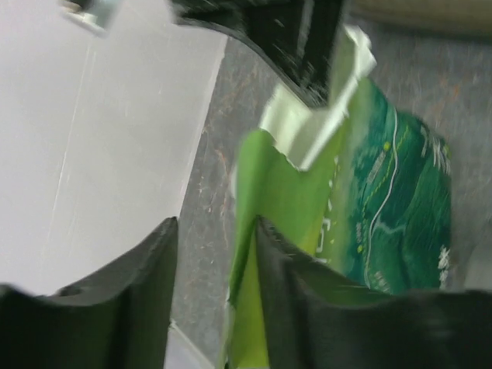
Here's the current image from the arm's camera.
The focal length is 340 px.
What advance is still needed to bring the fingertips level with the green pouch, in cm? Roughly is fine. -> 9 centimetres.
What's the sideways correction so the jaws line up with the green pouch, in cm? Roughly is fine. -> Right: 9 centimetres.
